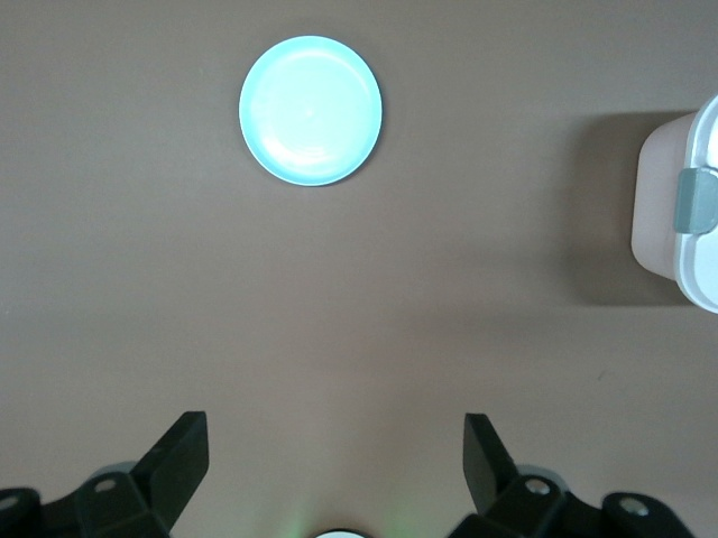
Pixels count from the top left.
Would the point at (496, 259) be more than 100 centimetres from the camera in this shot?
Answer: No
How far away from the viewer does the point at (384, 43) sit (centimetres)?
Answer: Roughly 55.6 centimetres
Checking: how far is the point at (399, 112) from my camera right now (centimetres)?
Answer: Roughly 57.0 centimetres
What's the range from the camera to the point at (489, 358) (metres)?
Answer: Roughly 0.624 metres
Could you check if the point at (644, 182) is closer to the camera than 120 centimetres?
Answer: Yes
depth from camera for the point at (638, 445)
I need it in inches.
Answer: Roughly 25.2 inches
